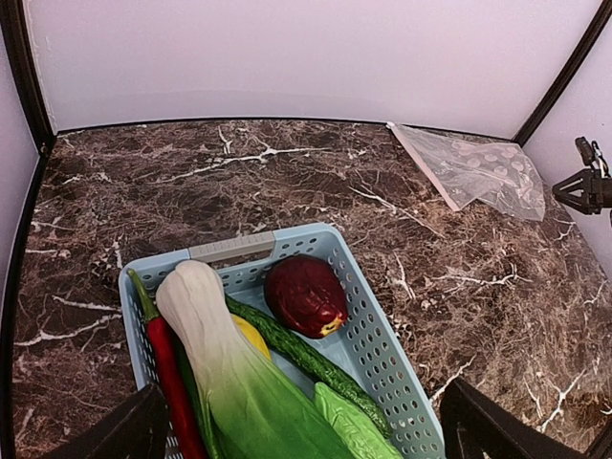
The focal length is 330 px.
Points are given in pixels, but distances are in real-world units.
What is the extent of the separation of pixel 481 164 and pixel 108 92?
0.747 metres

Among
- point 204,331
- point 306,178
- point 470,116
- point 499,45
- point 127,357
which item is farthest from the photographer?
point 470,116

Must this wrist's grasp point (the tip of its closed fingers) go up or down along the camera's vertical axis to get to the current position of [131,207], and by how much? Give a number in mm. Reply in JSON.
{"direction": "up", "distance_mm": 84}

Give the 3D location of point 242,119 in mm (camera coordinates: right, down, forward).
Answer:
(-99, -198, 555)

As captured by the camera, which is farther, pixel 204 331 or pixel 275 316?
pixel 275 316

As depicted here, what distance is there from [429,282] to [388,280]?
2.53 inches

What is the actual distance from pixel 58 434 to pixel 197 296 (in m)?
0.209

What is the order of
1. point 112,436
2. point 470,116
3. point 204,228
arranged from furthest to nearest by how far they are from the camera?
point 470,116 → point 204,228 → point 112,436

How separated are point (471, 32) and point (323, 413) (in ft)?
2.280

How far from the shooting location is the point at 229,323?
23.0cm

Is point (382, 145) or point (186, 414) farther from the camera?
point (382, 145)

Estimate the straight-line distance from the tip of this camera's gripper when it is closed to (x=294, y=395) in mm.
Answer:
116

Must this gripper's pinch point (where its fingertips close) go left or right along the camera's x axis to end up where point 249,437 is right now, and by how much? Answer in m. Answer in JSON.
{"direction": "left", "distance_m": 0.029}

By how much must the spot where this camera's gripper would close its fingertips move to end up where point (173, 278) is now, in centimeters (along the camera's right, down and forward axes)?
(-10.0, -1.6, 15.2)

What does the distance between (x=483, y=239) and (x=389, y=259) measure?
0.206 metres

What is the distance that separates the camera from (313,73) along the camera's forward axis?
1.727ft

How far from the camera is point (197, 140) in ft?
1.568

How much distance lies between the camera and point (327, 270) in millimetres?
306

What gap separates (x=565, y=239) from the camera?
1.886ft

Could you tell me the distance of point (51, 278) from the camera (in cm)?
29.8

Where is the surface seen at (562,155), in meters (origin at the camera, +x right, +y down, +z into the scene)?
(0.754, -0.215, 0.706)

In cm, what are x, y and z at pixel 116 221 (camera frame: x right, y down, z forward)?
(-22.5, -1.2, 36.4)

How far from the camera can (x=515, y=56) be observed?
0.578 metres

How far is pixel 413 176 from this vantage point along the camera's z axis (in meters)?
0.545

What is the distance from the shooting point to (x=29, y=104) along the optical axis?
1.212 ft

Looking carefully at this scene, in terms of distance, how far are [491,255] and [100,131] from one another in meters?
0.669

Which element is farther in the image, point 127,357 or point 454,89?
point 454,89
